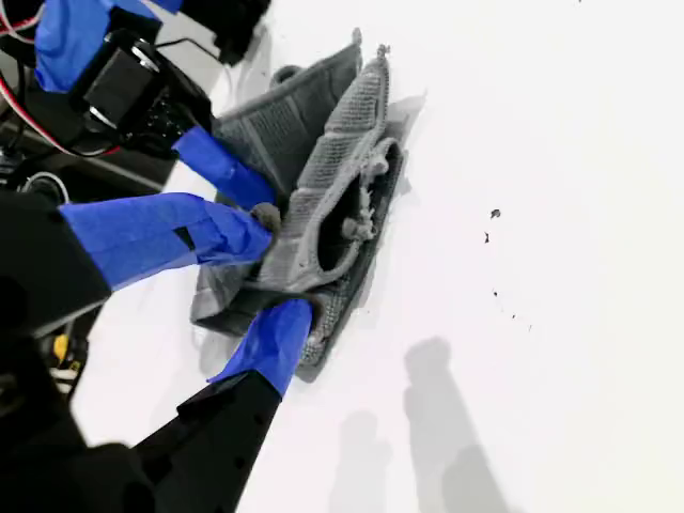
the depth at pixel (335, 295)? 18.0 cm.
